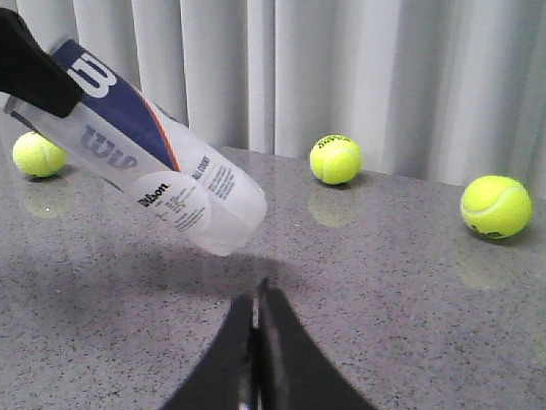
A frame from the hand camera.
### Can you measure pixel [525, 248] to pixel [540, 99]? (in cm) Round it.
Estimated: 21 cm.

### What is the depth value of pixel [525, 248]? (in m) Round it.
That's 0.54 m.

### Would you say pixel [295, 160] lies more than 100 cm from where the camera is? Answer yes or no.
No.

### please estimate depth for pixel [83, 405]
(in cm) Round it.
Approximately 35 cm.

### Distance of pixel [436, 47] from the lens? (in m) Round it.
That's 0.66 m.

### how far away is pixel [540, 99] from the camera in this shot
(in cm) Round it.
I'd say 63 cm.

